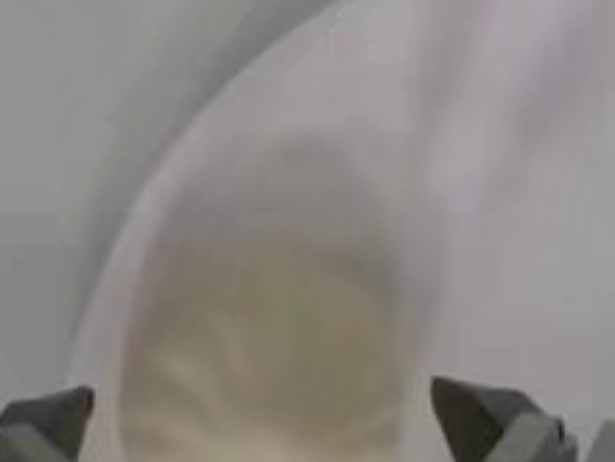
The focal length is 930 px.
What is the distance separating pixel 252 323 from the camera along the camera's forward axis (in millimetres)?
276

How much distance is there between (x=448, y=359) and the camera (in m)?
0.281

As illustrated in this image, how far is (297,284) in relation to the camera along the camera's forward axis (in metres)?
0.278

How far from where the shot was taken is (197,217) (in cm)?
27.1

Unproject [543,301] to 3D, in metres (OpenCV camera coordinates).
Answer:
(0.070, 0.021, 0.283)

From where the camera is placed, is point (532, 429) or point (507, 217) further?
point (507, 217)

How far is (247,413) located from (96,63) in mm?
118

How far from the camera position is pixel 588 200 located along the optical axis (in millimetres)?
284

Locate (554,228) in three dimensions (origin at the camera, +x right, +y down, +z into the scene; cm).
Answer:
(7.3, -0.1, 28.3)

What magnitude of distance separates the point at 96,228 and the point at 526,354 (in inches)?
5.34

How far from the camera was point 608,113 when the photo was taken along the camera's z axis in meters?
0.283

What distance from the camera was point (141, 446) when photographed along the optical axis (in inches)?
10.69

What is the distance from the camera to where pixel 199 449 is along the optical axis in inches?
10.83

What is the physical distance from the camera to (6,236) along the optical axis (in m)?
0.284

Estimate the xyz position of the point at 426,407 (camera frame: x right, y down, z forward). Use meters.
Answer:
(0.035, 0.052, 0.280)

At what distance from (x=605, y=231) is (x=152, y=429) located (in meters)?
0.147

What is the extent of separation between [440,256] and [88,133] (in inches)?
4.53

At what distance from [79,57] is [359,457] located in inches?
5.91

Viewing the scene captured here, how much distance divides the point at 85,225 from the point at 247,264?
53 mm

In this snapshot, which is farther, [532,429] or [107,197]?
[107,197]

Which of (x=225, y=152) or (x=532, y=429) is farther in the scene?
(x=225, y=152)
